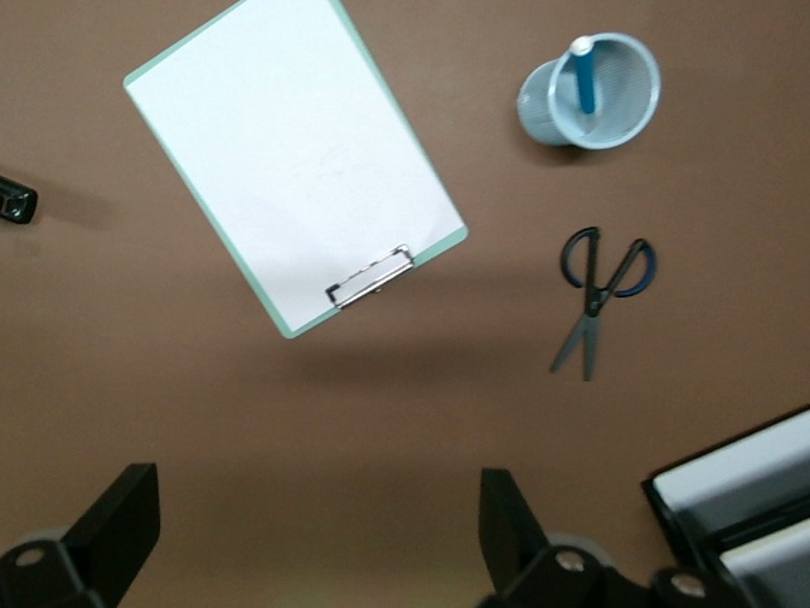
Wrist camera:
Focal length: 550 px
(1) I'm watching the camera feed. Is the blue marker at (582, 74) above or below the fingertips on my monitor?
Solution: above
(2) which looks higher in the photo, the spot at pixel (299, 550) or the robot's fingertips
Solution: the robot's fingertips
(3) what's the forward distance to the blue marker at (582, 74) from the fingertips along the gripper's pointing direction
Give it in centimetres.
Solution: 30.8
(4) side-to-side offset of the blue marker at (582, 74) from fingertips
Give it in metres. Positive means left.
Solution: -0.197
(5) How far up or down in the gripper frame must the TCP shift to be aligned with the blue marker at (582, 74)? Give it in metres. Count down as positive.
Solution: -0.196
